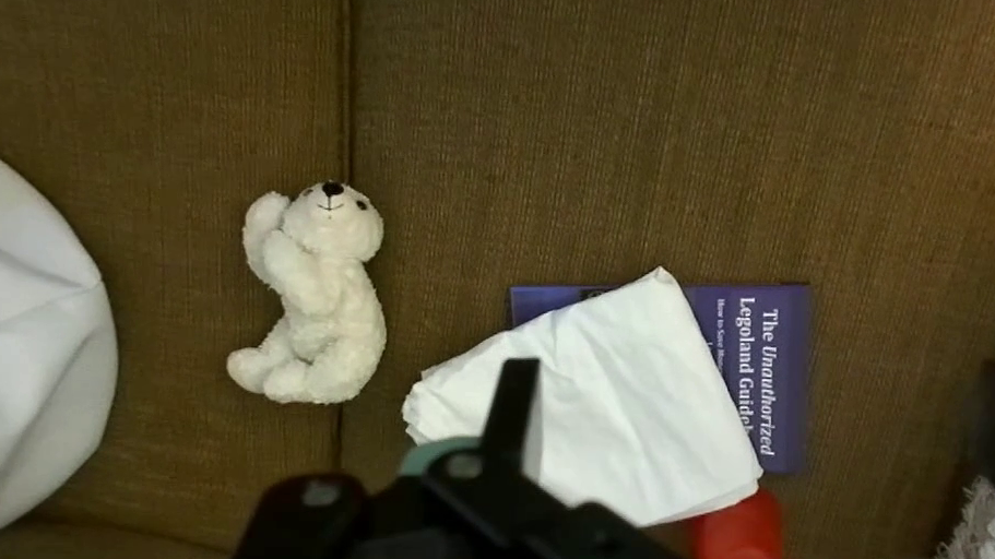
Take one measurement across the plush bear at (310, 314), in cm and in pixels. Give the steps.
Physical size: about 17.3 cm
Edge pixels: (300, 403), (326, 181)
Size in the image = sqrt((326 - 300)^2 + (403 - 181)^2) = 224 px
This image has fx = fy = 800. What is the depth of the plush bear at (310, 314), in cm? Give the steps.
Depth = focal length * physical size / size in the image = 800 * 17.3 / 224 = 61.8 cm
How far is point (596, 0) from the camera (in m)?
0.562
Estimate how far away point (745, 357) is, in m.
0.618
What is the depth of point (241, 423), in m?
0.688
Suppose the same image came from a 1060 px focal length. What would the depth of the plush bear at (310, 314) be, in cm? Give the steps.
Depth = focal length * physical size / size in the image = 1060 * 17.3 / 224 = 81.9 cm
